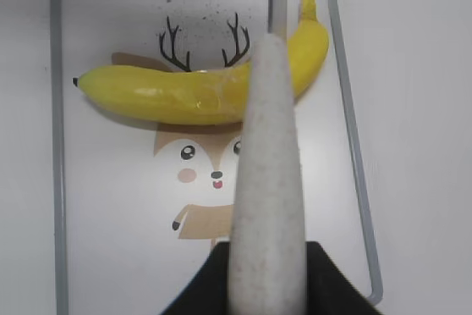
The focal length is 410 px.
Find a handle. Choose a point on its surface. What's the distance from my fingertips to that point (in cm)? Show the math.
Where the fingertips would meet: pixel (268, 274), depth ~ 12.1 cm
Handle: pixel (268, 195), depth ~ 9.8 cm
Forward = object depth - fingertip depth = 9.8 - 12.1 = -2.3 cm
Right of the fingertips ~ 0.0 cm
Down from the fingertips ~ -2.4 cm
Distance = sqrt(forward**2 + right**2 + down**2) = sqrt((-2.3)**2 + 0.0**2 + (-2.4)**2) = 3.3 cm
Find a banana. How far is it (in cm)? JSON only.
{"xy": [195, 89], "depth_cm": 28.5}
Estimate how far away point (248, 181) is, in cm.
10.1
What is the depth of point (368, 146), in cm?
31.9
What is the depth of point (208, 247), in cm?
29.4
